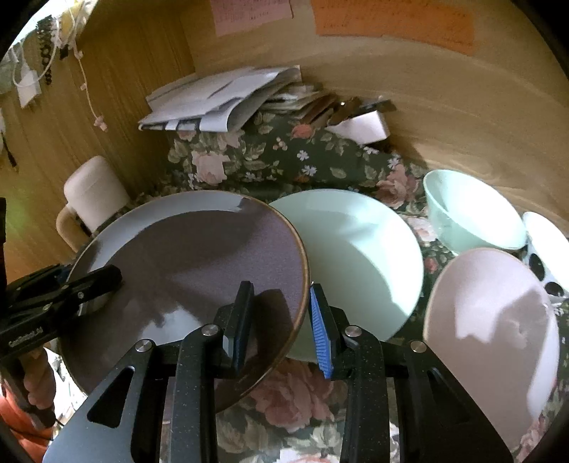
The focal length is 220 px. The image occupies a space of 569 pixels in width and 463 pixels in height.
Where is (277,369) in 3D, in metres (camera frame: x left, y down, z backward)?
(0.001, 0.099, -0.141)

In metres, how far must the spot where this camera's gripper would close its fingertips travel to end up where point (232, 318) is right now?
0.05

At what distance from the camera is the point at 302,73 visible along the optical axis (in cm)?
25.6

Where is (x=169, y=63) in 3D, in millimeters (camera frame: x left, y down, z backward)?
(201, -319, -273)

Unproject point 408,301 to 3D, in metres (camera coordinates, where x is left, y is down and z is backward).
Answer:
(-0.103, 0.052, -0.148)

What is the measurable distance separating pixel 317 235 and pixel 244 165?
0.12 metres

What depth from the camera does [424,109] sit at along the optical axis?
0.659ft

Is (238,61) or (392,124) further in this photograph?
(238,61)

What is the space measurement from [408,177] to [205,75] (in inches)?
15.65

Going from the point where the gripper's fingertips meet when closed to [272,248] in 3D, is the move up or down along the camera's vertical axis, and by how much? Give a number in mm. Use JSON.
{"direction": "up", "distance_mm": 28}

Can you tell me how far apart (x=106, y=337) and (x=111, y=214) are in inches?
7.55

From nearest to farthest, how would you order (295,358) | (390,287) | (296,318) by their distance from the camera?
(296,318) < (295,358) < (390,287)

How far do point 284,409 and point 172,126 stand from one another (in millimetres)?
304

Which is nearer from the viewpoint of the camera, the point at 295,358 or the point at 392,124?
the point at 295,358

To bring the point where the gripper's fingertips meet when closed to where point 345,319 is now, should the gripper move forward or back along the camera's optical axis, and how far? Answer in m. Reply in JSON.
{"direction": "back", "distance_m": 0.041}

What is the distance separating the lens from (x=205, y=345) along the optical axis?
6.8 centimetres

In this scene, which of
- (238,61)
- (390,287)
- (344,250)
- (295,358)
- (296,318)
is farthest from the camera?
(238,61)

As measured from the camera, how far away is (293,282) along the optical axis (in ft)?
0.40

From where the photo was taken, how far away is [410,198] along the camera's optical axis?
23.5 centimetres

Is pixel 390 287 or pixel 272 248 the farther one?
pixel 390 287

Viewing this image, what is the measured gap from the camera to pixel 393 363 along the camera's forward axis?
0.06 meters

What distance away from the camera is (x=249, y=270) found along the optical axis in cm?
14.0

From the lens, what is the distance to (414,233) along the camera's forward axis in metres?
0.21

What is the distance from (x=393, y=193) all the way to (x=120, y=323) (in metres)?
0.30

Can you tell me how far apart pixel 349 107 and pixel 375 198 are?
11.3 centimetres

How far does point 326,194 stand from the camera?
0.24 m

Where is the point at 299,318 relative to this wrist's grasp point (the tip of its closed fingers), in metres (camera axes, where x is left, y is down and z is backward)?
(-0.009, 0.005, 0.025)
